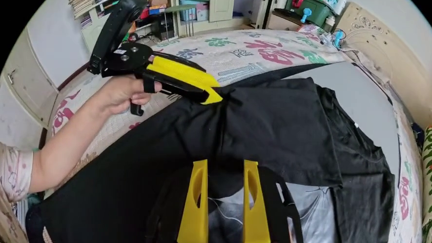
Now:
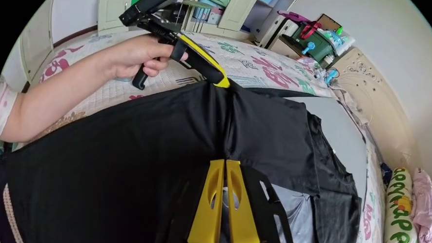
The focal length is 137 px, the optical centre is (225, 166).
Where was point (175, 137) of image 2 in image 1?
[171, 158]
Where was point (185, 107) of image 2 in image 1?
[176, 124]
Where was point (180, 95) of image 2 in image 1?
[168, 116]
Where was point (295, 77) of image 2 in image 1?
[298, 50]
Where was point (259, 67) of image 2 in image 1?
[254, 51]
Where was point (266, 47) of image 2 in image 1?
[263, 26]
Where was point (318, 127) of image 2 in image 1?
[332, 101]
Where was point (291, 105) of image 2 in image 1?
[295, 85]
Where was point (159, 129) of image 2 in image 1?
[156, 154]
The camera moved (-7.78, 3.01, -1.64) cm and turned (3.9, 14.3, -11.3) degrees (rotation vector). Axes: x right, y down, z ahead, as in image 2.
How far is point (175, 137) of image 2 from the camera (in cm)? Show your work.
Same point in image 1: (171, 158)
Lens distortion: small
Without the rotation = (171, 158) rotated by (-3.9, -14.3, 11.3) degrees = (129, 151)
Disparity in x = 129 - 175 = -46 px
Pixels from centre = 129 - 225 = -96 px
Depth = (focal length * move right - pixels from centre * move ahead) / disparity = (137 * (-7.78) - (-96) * (-1.64)) / (-46) = (-1065.86 - 157.44) / (-46) = -1223.3 / (-46) = 26.6 cm
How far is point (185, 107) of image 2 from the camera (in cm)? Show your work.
Same point in image 1: (176, 124)
Lens distortion: too large to triangulate
Depth by eye: about 29.5 cm
